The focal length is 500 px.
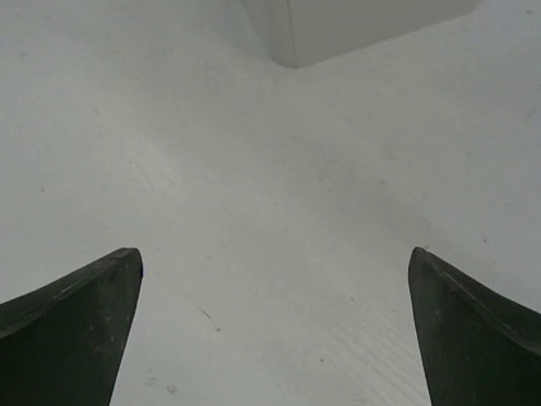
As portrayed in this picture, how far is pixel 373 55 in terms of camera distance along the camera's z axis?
415mm

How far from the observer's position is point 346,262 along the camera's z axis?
13.73 inches

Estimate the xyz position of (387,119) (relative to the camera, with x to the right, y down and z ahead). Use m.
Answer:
(0.092, -0.066, 0.390)

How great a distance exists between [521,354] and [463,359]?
2.7 centimetres

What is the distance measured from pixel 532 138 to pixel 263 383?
266 millimetres

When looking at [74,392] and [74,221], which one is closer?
[74,392]

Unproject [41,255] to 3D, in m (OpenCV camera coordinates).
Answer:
(-0.171, 0.040, 0.381)

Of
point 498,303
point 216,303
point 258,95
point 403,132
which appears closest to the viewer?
point 498,303

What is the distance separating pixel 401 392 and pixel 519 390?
10.05 inches

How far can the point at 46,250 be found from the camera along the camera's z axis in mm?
382

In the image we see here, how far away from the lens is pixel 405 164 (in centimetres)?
37.2

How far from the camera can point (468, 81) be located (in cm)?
39.4

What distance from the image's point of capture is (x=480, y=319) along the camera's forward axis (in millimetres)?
92

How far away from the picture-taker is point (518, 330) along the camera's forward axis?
8.5 cm

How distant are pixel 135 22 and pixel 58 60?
77mm

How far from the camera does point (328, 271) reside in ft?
1.141

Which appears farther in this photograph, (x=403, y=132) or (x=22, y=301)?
(x=403, y=132)

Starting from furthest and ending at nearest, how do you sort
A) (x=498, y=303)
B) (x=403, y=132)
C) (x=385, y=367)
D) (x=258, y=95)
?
(x=258, y=95), (x=403, y=132), (x=385, y=367), (x=498, y=303)

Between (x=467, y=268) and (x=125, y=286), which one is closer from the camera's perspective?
(x=125, y=286)

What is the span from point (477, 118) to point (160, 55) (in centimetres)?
27.2

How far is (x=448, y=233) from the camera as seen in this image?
0.348 meters

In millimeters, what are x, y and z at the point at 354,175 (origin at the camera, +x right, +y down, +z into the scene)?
(63, -21, 374)

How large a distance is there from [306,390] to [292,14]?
260 millimetres
